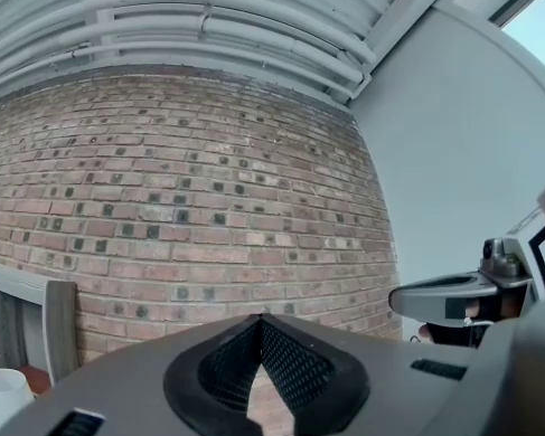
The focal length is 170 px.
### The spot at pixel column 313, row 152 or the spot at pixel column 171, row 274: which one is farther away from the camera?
The spot at pixel column 313, row 152

